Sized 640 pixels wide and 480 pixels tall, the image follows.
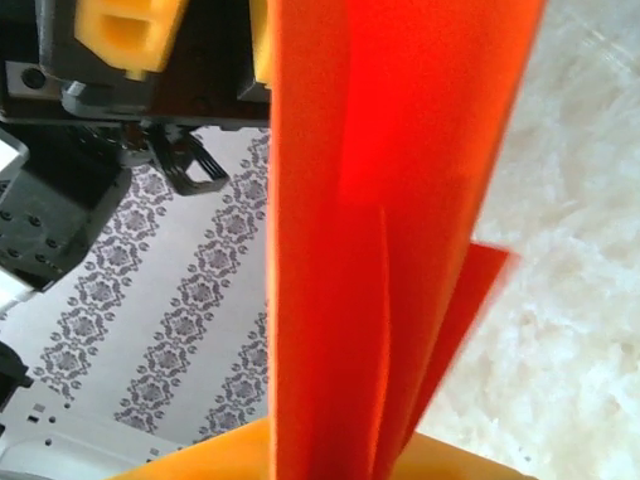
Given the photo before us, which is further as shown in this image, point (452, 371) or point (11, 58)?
point (452, 371)

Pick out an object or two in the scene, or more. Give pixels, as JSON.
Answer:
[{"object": "paper", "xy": [381, 129]}]

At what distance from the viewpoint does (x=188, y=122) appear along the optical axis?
15.2cm

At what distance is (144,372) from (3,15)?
70.9 cm

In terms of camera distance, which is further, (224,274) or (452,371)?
(224,274)

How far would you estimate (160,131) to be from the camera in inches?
7.57

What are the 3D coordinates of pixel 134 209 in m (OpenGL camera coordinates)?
(-0.271, 0.044, -0.721)

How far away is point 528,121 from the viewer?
1.765ft

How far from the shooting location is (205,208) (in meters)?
0.745

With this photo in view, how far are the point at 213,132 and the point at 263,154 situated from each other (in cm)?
8.0

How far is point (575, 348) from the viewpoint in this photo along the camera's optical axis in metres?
0.349

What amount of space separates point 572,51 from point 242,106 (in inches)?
19.45

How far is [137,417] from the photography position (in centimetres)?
76.9

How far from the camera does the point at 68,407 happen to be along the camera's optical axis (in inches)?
16.73

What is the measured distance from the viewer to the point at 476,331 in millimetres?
455

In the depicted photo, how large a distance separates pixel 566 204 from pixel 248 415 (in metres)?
0.599

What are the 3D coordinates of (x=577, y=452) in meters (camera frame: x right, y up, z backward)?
(0.164, -0.135, -0.311)

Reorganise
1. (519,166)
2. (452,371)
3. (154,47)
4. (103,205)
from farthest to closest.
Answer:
1. (519,166)
2. (452,371)
3. (103,205)
4. (154,47)
